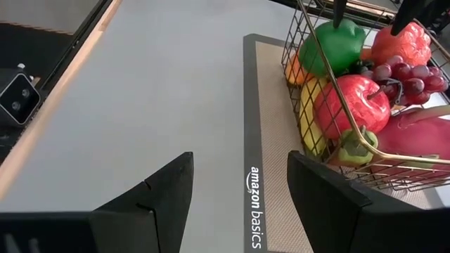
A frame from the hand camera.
### Relative to where the hand is now, is the red pepper left or right?
Right.

### In the picture from the camera on the wrist, what's the up/down difference between the red pepper and the gripper's direction line?
Up: 0.053 meters.

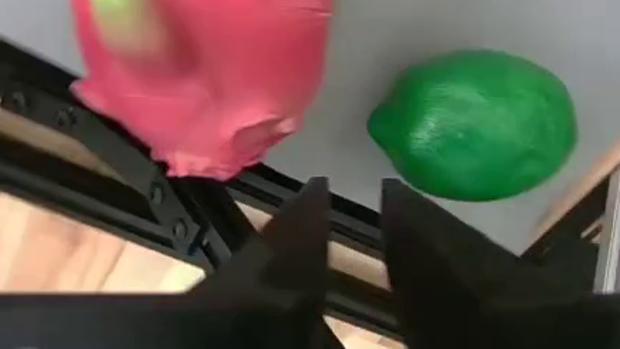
### Relative to where the hand is now, is the pink dragon fruit left or right?
Left.

### In the picture from the camera on the wrist, what's the up/down difference between the pink dragon fruit and the gripper's direction line?
Up: 0.039 meters.

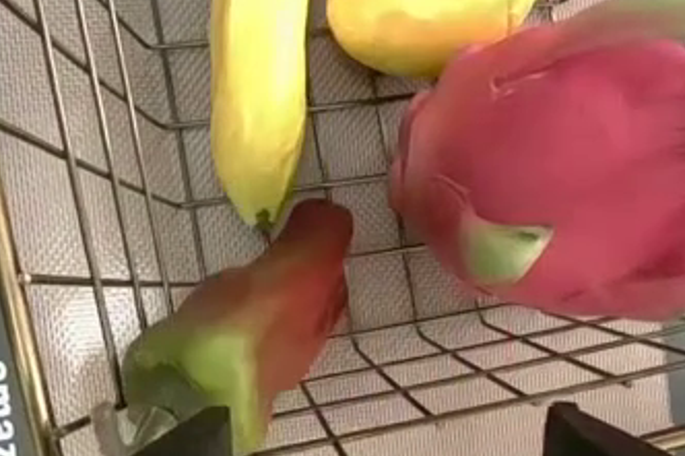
### Relative to where the hand is now, is the red pepper left or right?
Left.

### In the picture from the camera on the wrist, what's the up/down difference between the pink dragon fruit and the gripper's direction line?
Up: 0.040 meters.

